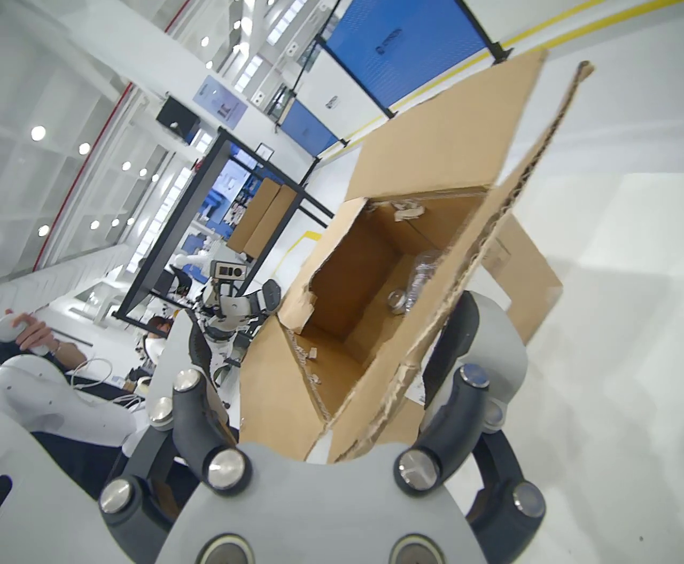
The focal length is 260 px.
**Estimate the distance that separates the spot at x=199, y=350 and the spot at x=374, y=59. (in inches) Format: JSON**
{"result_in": 115.8}

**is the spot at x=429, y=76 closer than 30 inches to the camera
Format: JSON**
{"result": false}

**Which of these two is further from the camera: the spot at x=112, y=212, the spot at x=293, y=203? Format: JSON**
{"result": "spot at x=112, y=212"}

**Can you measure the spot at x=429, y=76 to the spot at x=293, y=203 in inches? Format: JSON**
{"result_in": 80.1}

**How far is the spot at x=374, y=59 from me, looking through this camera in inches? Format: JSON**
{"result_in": 84.5}

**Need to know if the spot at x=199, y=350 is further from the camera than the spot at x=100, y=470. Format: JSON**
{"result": false}

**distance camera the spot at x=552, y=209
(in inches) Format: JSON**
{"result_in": 11.7}

